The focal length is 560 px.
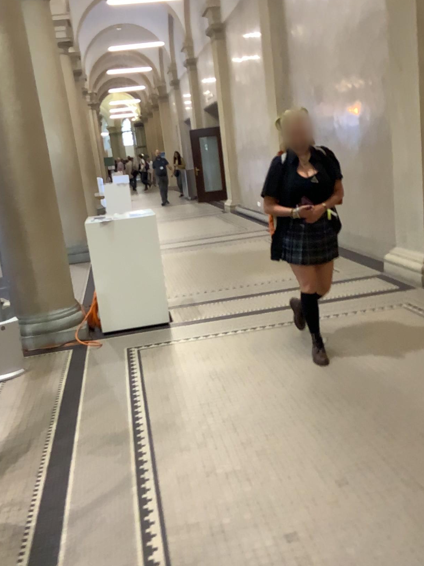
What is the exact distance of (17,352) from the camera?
416 centimetres

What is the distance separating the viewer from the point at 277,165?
144 inches

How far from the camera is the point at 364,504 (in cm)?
227

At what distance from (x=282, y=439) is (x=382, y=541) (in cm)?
82

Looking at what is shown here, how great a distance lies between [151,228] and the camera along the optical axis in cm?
477

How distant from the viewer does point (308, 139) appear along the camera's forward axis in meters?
3.65

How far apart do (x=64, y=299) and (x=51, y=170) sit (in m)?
1.13

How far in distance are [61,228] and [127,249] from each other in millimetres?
636

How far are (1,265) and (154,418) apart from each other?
2.08 m

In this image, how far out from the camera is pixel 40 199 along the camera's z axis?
15.4ft

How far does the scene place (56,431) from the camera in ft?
10.4

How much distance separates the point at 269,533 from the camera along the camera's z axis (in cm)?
216

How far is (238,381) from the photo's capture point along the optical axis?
11.8ft

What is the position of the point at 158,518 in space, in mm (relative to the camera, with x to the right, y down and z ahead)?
(-220, 974, 2319)

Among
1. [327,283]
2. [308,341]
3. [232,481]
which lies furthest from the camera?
[308,341]

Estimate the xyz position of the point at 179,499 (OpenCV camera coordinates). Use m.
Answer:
(-0.14, 0.94, 2.43)

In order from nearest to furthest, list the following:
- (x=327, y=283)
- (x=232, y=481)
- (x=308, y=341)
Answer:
(x=232, y=481) < (x=327, y=283) < (x=308, y=341)

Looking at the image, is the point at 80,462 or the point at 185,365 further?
the point at 185,365

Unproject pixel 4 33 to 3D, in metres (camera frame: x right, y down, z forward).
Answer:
(-1.61, -1.93, 4.25)

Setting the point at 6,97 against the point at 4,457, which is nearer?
the point at 4,457

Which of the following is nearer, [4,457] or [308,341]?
[4,457]

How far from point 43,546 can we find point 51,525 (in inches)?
5.0

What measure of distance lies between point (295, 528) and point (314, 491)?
24cm
